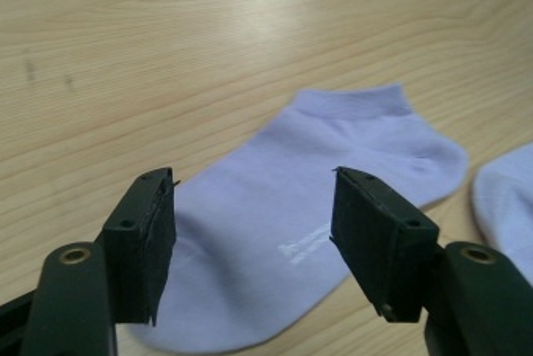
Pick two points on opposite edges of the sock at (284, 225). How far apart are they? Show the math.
Real size ~ 8.0 cm
Opposite edges: (227, 157), (335, 286)
Size in pixels = sqrt((335 - 227)**2 + (286 - 157)**2) = 168 px
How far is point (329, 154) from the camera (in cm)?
18.1
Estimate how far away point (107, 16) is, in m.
0.237
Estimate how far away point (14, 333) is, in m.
0.062
